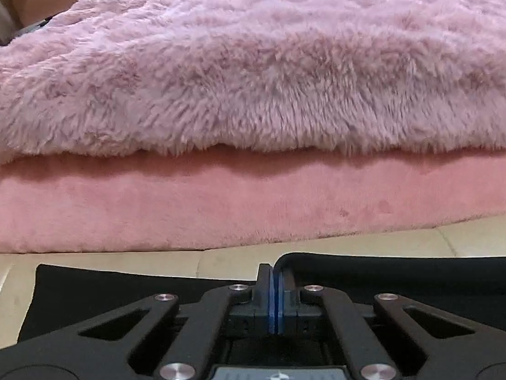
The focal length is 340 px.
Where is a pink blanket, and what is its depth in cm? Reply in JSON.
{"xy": [222, 196], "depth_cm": 27.2}
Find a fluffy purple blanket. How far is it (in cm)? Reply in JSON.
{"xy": [281, 43], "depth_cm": 24.5}
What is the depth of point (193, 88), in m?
0.25
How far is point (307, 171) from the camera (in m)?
0.28
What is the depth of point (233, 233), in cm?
26.4
